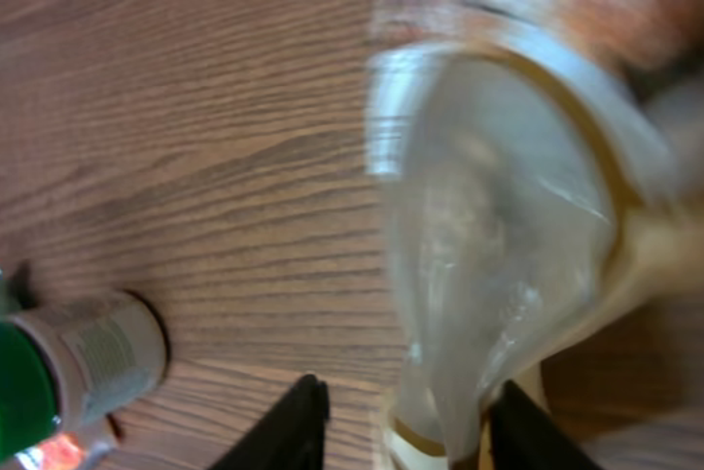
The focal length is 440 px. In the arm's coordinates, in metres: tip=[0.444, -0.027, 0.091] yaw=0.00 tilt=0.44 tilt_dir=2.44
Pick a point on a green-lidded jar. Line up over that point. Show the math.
Green-lidded jar: at (23, 388)
Going straight down, the gripper lands at: (496, 291)
Offset right in the image ≈ -0.205 m
Offset up in the image ≈ -0.051 m
Image right, in the arm's axes = (cos(yaw), sin(yaw)) = (cos(0.00), sin(0.00)) = (1.000, 0.000)
Image up, in the arm's axes = (-sin(yaw), cos(yaw)) = (0.000, 1.000)
Move = offset right × image right + offset up × image up = -0.205 × (1.000, 0.000) + (-0.051) × (0.000, 1.000) = (-0.205, -0.051) m
Goal = tip + move = (0.444, -0.027) + (-0.205, -0.051) = (0.239, -0.078) m
Distance to move = √((-0.205)² + (-0.051)²) = 0.211 m
Lined up already (within 0.02 m)? 0.211 ≥ 0.02, so no
